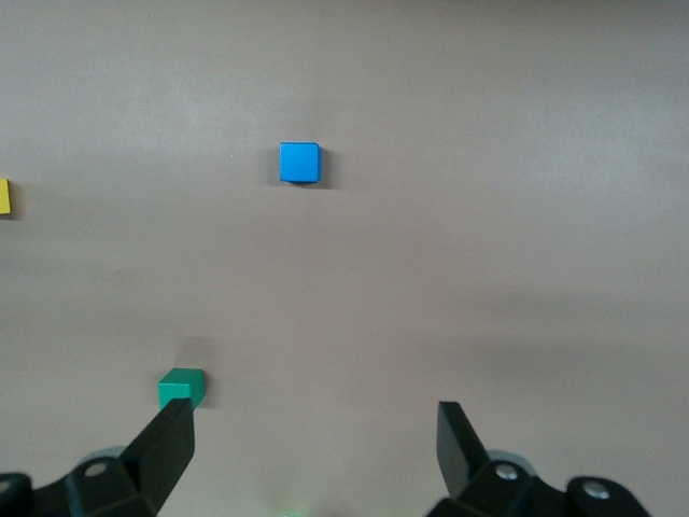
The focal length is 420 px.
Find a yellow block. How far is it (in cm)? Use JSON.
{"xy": [5, 209], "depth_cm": 60.5}
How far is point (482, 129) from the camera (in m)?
0.569
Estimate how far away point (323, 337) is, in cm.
63.4
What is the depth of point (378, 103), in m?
0.568
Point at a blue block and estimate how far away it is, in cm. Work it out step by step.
Position in the image: (299, 156)
Opposite edges: (280, 162), (320, 162)
Span in pixels = 320 - 280 = 40 px
True span ≈ 5.1 cm
Depth = focal length × true span / span in pixels = 420 × 5.1 / 40 = 53.5 cm
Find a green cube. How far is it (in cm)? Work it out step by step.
Position in the image: (183, 382)
Opposite edges: (158, 388), (205, 388)
Span in pixels = 205 - 158 = 47 px
True span ≈ 6.7 cm
Depth = focal length × true span / span in pixels = 420 × 6.7 / 47 = 59.9 cm
